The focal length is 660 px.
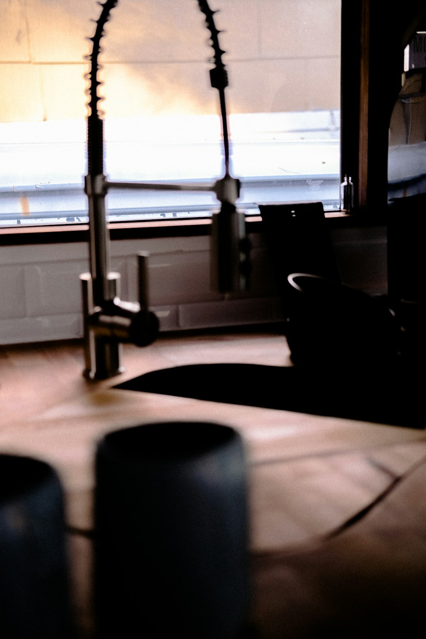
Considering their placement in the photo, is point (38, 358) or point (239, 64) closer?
point (38, 358)

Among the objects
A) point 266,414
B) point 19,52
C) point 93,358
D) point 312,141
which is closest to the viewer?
point 266,414

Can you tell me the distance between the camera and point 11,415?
894 mm

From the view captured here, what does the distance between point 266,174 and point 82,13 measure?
604 millimetres

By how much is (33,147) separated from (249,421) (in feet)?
3.59

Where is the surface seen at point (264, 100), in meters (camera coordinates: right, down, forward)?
(0.13, -0.57, 1.72)

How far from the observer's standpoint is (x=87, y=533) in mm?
502

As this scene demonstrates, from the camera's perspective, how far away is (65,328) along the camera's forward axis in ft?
5.17

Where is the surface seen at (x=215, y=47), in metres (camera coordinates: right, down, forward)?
(0.00, -0.33, 0.81)

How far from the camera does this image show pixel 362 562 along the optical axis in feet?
1.55

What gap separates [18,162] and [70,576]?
4.68 feet

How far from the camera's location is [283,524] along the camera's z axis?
53cm

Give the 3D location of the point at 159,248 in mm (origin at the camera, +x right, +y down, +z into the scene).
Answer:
(-130, -172, 1619)

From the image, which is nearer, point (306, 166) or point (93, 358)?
point (93, 358)

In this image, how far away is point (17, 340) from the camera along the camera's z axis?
155 cm

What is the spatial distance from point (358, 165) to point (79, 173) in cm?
75

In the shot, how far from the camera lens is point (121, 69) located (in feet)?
5.29

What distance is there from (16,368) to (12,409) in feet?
1.02

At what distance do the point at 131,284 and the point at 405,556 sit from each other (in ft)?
3.88

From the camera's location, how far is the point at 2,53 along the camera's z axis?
4.99ft

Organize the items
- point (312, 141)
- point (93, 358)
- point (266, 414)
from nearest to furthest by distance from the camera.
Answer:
point (266, 414) < point (93, 358) < point (312, 141)

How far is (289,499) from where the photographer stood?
57 centimetres

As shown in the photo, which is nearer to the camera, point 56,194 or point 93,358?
point 93,358
